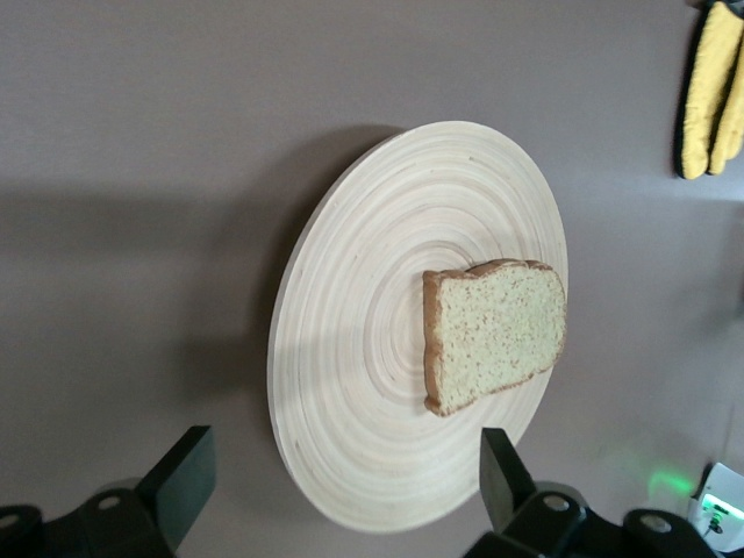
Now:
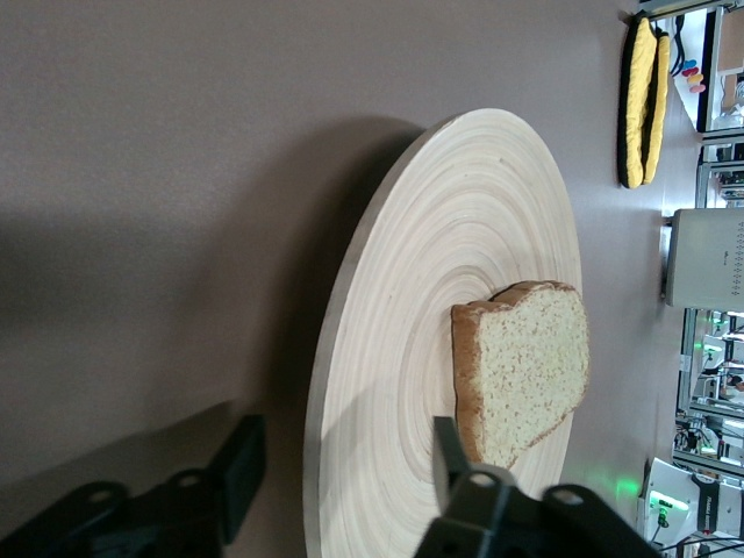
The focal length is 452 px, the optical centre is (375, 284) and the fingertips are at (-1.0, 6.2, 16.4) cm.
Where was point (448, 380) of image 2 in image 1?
[418, 328]
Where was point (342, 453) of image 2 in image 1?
[302, 364]
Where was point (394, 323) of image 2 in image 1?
[360, 277]
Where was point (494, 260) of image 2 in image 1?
[472, 239]
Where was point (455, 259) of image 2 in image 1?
[427, 235]
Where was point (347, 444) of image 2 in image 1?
[309, 359]
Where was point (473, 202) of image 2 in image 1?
[445, 191]
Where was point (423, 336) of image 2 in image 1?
[392, 290]
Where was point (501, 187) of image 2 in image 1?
[475, 180]
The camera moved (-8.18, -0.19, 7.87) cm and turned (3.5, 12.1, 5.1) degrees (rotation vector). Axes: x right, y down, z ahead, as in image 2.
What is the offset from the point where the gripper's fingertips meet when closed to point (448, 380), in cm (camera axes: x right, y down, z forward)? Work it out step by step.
Same point in image 1: (418, 328)
Lens distortion: small
With the camera's turn undone = (418, 328) rotated by (-3.5, -12.1, -5.1) degrees = (327, 356)
Parallax in x = 327 − 448 = -121 px
Pixels from centre = 327 − 375 = -48 px
Depth = (focal length × move right − pixels from centre × move ahead) / parallax = (452 × (-8.18) − (-48) × 7.87) / (-121) = (-3697.36 − (-377.76)) / (-121) = -3319.6 / (-121) = 27.4 cm
Right of the camera = (x − centre x) × depth / focal length = (448 − 375) × 27.4 / 452 = 4.4 cm
Down from the camera = (y − centre y) × depth / focal length = (380 − 284) × 27.4 / 452 = 5.8 cm
Offset = (right, down, depth) − fingertips = (4.4, 5.8, 27.4) − (-1.0, 6.2, 16.4) = (5.4, -0.4, 11.0) cm
Between the fingers? no
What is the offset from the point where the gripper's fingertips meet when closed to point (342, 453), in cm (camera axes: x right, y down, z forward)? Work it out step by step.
Same point in image 1: (302, 364)
Lens distortion: small
With the camera's turn undone = (302, 364) rotated by (-3.5, -12.1, -5.1) degrees = (207, 410)
Parallax in x = 207 − 342 = -135 px
Pixels from centre = 207 − 375 = -168 px
Depth = (focal length × move right − pixels from centre × move ahead) / parallax = (452 × (-8.18) − (-168) × 7.87) / (-135) = (-3697.36 − (-1322.16)) / (-135) = -2375.2 / (-135) = 17.6 cm
Right of the camera = (x − centre x) × depth / focal length = (342 − 375) × 17.6 / 452 = -1.3 cm
Down from the camera = (y − centre y) × depth / focal length = (453 − 284) × 17.6 / 452 = 6.6 cm
Offset = (right, down, depth) − fingertips = (-1.3, 6.6, 17.6) − (-1.0, 6.2, 16.4) = (-0.3, 0.4, 1.2) cm
Between the fingers? maybe
